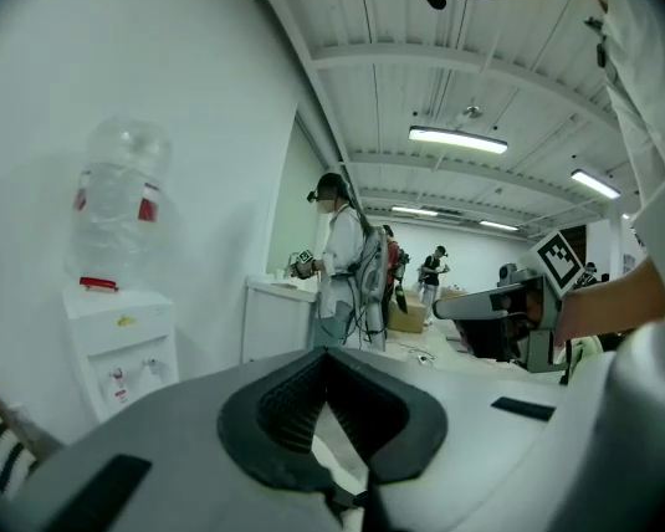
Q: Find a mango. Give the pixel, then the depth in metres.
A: No mango in this image.
Q: Any idea how far the standing person at (341, 262) is from the surface at (346, 315) in metres?
A: Roughly 0.3 m.
Q: How much distance separates the camera from the surface at (342, 87) in metres?
A: Roughly 1.6 m.
Q: whether the surface at (333, 112) is farther from the viewer than the surface at (470, 169)
True or false?
A: False.
